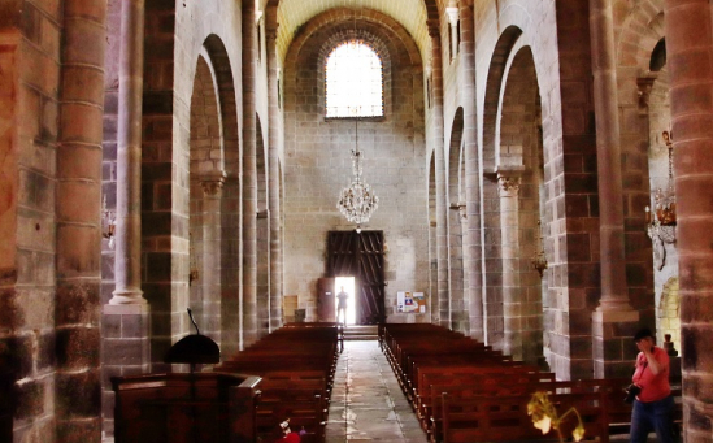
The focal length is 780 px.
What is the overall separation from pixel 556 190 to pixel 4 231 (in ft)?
24.8

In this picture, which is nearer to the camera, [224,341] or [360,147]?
[224,341]

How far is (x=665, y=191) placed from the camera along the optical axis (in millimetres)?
15645

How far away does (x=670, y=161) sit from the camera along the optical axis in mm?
14792

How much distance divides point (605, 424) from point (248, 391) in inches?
146

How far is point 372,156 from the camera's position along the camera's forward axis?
87.8ft

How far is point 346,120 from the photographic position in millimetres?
27134

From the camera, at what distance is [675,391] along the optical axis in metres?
9.65

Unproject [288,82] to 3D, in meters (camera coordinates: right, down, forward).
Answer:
(-2.34, -4.82, 27.07)

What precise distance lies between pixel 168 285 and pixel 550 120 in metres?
5.68

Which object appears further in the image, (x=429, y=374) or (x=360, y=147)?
(x=360, y=147)

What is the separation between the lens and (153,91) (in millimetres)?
10216

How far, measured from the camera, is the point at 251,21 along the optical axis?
16963 mm

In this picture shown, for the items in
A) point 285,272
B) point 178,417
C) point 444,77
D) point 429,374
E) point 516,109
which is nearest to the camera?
point 178,417

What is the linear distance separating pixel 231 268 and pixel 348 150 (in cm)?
1242

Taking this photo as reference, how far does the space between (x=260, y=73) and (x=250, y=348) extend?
9.01 m

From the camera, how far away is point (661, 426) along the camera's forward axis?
663cm

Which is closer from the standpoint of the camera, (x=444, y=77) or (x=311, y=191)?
(x=444, y=77)

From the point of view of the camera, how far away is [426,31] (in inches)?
960

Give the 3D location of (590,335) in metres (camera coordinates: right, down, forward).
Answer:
(3.07, 1.50, 10.22)

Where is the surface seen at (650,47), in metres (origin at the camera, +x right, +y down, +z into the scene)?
(4.03, -2.39, 10.64)

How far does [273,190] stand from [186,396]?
16.5m

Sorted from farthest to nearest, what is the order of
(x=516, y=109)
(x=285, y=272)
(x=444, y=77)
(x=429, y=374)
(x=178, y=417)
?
(x=285, y=272) → (x=444, y=77) → (x=516, y=109) → (x=429, y=374) → (x=178, y=417)
